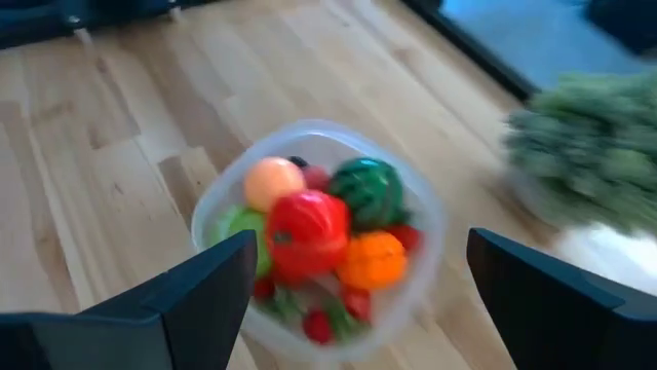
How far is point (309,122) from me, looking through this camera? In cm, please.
35.1
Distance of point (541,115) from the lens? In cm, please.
26.4
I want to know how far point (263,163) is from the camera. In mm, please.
262
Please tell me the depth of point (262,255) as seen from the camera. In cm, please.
23.4
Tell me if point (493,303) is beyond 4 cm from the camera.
Yes.
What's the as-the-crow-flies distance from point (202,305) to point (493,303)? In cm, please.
7.5
